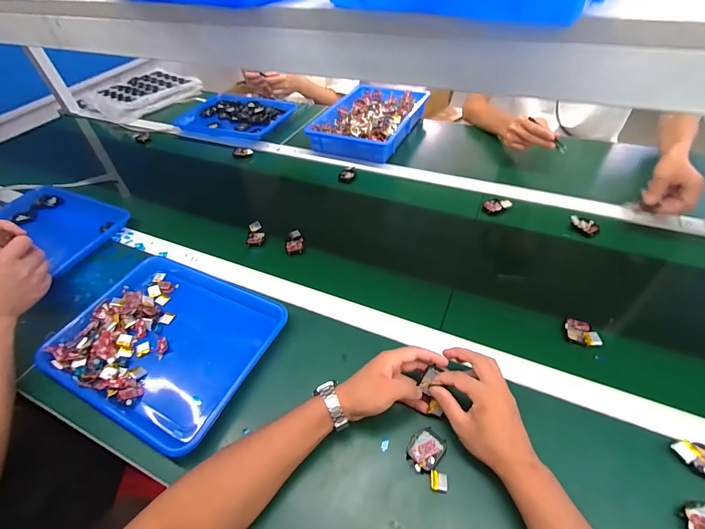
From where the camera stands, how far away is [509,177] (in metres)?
0.92

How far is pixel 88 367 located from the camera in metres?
0.53

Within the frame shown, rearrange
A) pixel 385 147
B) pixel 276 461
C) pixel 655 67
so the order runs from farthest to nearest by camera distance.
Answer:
1. pixel 385 147
2. pixel 276 461
3. pixel 655 67

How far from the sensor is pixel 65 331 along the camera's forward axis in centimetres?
56.0

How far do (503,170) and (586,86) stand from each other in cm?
69.0

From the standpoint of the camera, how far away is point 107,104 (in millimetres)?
1143

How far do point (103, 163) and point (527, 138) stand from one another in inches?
57.75

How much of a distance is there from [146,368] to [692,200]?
0.96 meters

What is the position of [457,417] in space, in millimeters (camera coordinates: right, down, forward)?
(122, 179, 403)

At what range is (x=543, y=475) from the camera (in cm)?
35.8

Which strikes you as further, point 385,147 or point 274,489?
point 385,147

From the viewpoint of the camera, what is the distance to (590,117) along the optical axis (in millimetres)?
917

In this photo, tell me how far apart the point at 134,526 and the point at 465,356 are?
39.7 cm

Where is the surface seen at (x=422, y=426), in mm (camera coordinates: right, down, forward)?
(92, 211, 448)

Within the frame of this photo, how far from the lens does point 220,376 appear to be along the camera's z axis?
515mm

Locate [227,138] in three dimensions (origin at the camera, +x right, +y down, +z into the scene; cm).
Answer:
(-35.7, -36.1, 98.9)

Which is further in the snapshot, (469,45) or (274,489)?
(274,489)

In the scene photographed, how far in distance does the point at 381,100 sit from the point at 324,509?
3.394 ft

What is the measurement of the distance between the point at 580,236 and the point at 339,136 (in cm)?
59.2

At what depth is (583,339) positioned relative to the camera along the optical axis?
510 millimetres

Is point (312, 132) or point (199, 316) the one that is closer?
point (199, 316)

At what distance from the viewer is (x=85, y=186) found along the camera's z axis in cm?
90.9

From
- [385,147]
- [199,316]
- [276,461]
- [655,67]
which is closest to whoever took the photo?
[655,67]
